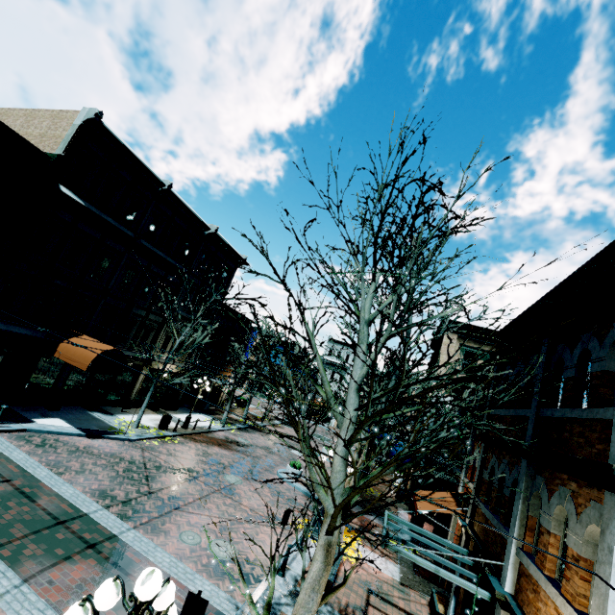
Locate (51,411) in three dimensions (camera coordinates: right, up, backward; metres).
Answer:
(-13.28, -5.41, -15.95)

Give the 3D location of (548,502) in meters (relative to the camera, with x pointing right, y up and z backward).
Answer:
(4.43, -3.58, -5.66)

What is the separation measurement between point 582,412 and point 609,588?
97.2 inches

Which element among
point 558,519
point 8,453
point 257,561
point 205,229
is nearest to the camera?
point 558,519

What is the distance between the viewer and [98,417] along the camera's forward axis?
1750 cm

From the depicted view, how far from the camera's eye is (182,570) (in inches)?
339

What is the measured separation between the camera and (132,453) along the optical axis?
14.9 meters

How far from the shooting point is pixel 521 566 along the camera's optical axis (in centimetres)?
602

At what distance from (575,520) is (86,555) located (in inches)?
426

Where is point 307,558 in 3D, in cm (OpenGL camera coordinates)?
(2, -905, -1107)

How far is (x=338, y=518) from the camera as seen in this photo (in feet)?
14.0

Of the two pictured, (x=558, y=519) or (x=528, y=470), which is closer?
(x=558, y=519)

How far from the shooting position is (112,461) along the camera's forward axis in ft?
43.8

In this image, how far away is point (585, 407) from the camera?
5637mm

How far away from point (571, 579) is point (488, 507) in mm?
4926

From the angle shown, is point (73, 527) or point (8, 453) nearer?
point (73, 527)

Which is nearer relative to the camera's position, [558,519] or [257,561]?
[558,519]

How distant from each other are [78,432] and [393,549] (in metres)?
14.8

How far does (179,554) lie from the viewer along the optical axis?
9.18 metres

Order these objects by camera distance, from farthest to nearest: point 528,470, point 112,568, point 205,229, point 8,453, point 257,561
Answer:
point 205,229, point 8,453, point 257,561, point 112,568, point 528,470

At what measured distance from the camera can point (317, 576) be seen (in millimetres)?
4086

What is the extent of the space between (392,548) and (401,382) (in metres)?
6.28

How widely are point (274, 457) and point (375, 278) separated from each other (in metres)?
20.5
